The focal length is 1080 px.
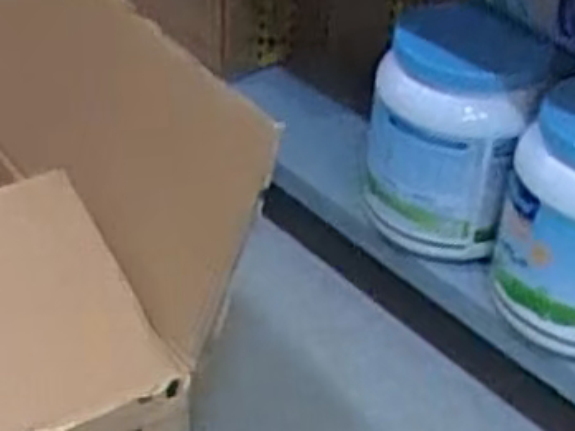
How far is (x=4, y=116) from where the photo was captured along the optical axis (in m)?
1.094

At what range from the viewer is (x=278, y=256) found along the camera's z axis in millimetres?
1021

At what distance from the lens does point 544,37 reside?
0.821m

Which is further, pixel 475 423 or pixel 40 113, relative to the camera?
pixel 40 113

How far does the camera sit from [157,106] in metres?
0.900

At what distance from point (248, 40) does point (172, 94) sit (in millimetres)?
324

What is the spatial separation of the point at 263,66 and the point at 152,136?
29.3 cm

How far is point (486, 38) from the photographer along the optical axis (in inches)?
33.69

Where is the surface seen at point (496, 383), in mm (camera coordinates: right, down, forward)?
(177, 143, 921)

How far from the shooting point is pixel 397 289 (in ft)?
3.212

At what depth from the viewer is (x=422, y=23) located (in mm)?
924

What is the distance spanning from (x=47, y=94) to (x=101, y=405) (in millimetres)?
447

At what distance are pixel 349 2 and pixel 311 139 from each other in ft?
0.567

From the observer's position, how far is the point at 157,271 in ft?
3.638

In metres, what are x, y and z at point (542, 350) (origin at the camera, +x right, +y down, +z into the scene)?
(0.196, 0.104, 0.836)

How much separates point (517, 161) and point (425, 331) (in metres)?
0.238

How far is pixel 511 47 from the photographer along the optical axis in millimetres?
847

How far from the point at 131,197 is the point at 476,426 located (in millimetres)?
387

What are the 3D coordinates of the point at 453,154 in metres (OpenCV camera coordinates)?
(0.130, -0.048, 0.849)

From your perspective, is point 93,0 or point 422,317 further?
point 422,317

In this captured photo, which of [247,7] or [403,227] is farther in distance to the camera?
[247,7]

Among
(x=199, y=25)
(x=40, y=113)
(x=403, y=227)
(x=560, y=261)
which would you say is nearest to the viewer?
(x=560, y=261)

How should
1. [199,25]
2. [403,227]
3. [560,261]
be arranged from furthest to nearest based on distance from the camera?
[199,25] > [403,227] > [560,261]
